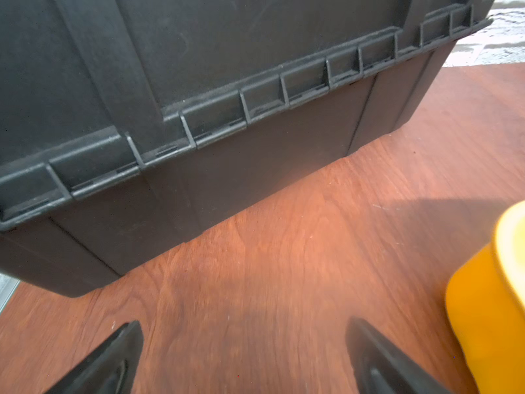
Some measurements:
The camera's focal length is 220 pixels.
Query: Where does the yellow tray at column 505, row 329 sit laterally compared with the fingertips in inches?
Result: 4.6 in right
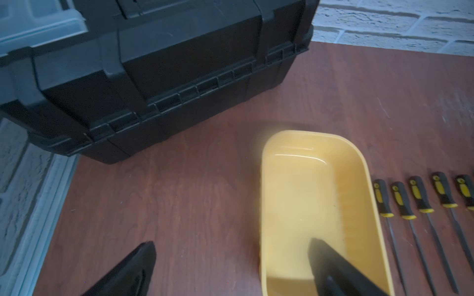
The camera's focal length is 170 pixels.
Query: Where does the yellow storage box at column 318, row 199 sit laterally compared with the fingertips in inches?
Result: 6.0 in right
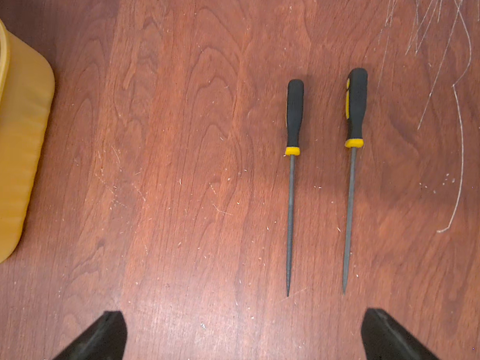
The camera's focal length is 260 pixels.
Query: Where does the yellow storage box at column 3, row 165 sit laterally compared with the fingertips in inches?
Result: 8.9 in left
